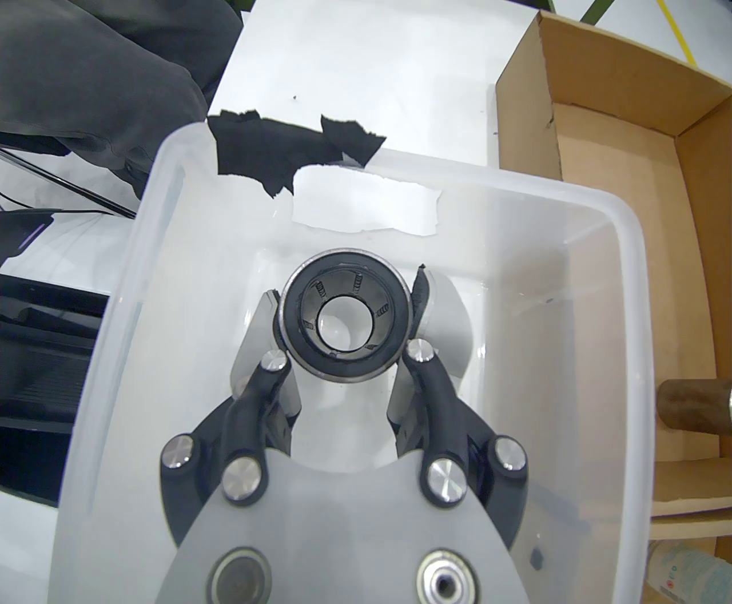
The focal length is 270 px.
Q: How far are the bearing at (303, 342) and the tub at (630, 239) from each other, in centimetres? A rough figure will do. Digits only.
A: 14
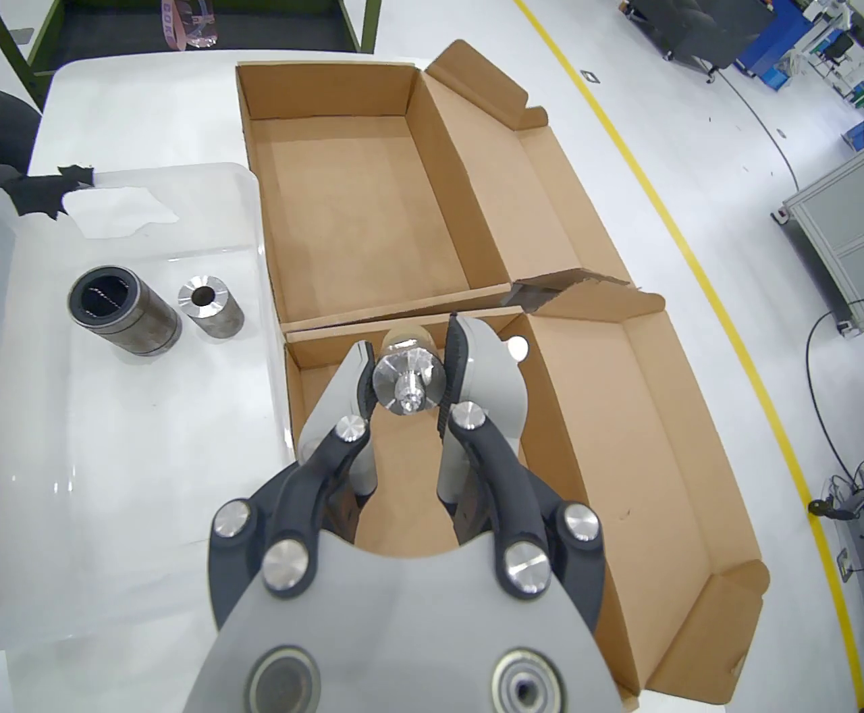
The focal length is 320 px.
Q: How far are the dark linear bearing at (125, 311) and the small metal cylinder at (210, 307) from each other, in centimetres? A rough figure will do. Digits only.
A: 6
